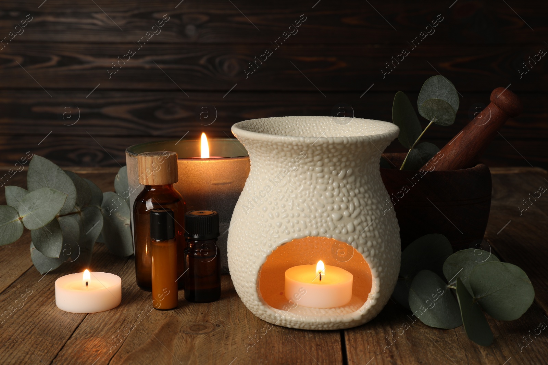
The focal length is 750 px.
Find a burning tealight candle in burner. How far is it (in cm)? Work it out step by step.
Pixel: (318, 285)
Endpoints: (285, 283), (351, 288)
Apparent size = sqrt((351 - 285)**2 + (288 - 283)**2) = 66 px
True size ~ 3.8 cm
Depth = focal length * true size / apparent size = 750 * 3.8 / 66 = 43.2 cm
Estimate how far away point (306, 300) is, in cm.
43.1
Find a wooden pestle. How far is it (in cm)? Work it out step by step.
Pixel: (476, 133)
Endpoints: (422, 169), (516, 95)
Apparent size = sqrt((516 - 422)**2 + (169 - 95)**2) = 120 px
True size ~ 7.7 cm
Depth = focal length * true size / apparent size = 750 * 7.7 / 120 = 48.1 cm
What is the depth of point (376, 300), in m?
0.416
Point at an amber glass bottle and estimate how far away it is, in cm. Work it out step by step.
Pixel: (154, 199)
Endpoints: (149, 290), (159, 152)
Apparent size = sqrt((159 - 149)**2 + (290 - 152)**2) = 138 px
True size ~ 8.5 cm
Depth = focal length * true size / apparent size = 750 * 8.5 / 138 = 46.2 cm
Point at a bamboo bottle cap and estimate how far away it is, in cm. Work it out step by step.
Pixel: (158, 168)
Endpoints: (138, 167), (177, 168)
Apparent size = sqrt((177 - 138)**2 + (168 - 167)**2) = 39 px
True size ~ 2.3 cm
Depth = focal length * true size / apparent size = 750 * 2.3 / 39 = 44.2 cm
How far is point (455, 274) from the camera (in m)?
0.427
